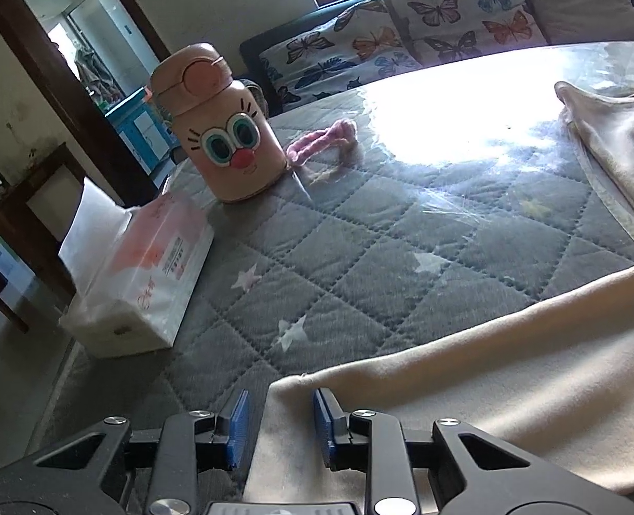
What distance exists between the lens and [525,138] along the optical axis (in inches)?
10.46

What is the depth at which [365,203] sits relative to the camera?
0.913 feet

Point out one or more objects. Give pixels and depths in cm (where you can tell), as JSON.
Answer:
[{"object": "tissue pack", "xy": [145, 272], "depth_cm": 23.5}, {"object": "pink cord", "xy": [322, 140]}, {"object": "grey quilted table", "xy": [358, 252], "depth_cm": 24.2}, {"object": "peach cartoon-face bottle", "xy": [223, 132], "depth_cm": 31.1}, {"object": "cream garment", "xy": [540, 381], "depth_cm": 13.2}]

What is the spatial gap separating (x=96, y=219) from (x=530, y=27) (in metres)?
1.770

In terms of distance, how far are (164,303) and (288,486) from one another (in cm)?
15.5

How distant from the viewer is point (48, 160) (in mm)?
1896

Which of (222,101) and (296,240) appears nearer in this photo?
(296,240)

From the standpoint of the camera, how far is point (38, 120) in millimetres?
1880

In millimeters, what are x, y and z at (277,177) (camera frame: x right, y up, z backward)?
(-36, 75, -355)

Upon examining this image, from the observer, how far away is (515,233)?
7.95 inches

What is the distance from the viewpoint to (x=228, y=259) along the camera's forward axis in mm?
295

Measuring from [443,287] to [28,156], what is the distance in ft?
8.366

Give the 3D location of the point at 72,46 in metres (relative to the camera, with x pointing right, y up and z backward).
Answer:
(-2.308, 2.188, -2.821)

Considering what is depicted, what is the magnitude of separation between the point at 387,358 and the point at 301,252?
120 mm

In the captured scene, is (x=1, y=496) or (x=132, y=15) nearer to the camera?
(x=1, y=496)

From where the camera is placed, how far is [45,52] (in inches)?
67.07

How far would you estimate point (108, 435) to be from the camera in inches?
2.98

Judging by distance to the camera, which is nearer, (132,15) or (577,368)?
(577,368)
